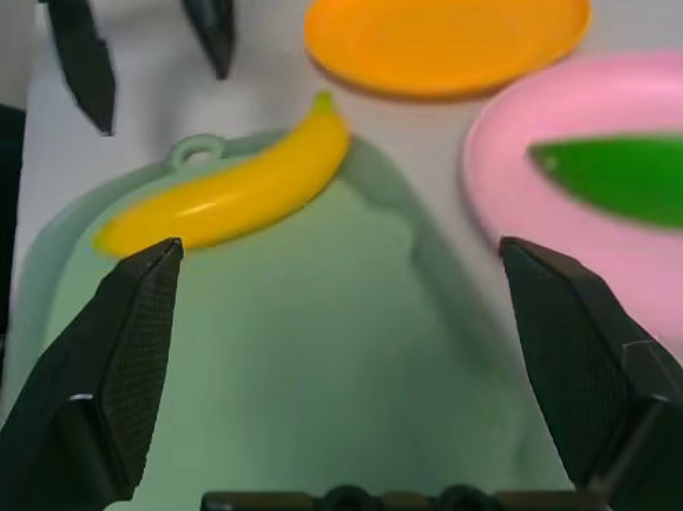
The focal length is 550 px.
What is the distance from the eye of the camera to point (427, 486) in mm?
205

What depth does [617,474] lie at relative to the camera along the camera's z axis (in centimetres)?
8.8

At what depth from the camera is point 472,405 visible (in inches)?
8.79

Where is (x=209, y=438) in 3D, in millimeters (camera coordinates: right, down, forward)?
(-55, 76, 227)

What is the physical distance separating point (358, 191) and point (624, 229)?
0.133 meters

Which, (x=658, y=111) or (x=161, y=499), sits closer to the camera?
(x=161, y=499)

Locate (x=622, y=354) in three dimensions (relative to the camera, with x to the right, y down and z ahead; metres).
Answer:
(0.043, 0.015, 0.087)

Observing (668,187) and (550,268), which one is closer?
(550,268)

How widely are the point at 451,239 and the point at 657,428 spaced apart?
0.675ft

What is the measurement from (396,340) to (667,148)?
0.173 metres

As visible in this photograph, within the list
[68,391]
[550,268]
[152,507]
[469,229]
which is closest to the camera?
[68,391]

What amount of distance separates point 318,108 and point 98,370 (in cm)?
25.7

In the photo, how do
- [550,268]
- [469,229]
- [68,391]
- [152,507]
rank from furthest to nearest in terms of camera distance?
[469,229] → [152,507] → [550,268] → [68,391]

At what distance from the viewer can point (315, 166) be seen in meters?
0.288

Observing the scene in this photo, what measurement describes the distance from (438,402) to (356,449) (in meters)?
0.038

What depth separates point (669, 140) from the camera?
0.947ft

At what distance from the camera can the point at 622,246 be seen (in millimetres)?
265

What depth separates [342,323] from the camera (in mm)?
255

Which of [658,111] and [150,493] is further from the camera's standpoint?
[658,111]

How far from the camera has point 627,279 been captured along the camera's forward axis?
25.3 centimetres

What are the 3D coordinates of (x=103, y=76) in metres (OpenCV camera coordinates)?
(-0.123, -0.092, 0.266)

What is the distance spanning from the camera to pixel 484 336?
9.62 inches
